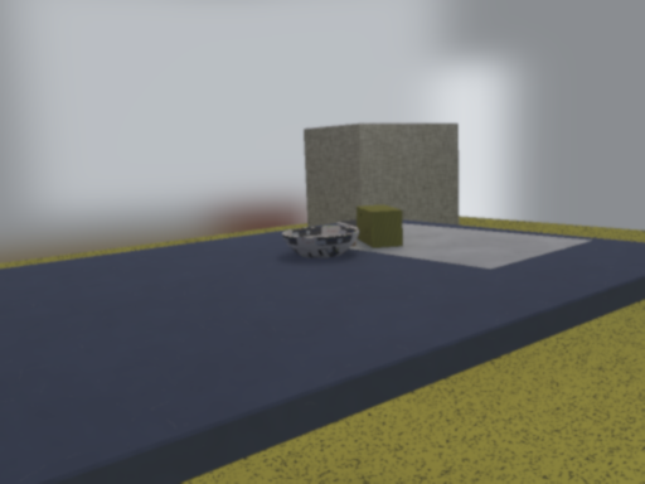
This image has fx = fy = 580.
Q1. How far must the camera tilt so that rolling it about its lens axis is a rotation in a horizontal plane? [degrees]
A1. 81

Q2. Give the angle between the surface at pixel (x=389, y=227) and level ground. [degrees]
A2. 90

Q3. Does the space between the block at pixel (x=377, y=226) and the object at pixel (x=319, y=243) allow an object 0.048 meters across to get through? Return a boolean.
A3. false

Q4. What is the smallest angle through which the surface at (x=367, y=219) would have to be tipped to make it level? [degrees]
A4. 90

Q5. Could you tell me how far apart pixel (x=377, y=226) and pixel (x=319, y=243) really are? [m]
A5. 0.128

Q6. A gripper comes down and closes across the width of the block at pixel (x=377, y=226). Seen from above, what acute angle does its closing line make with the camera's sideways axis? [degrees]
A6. 10

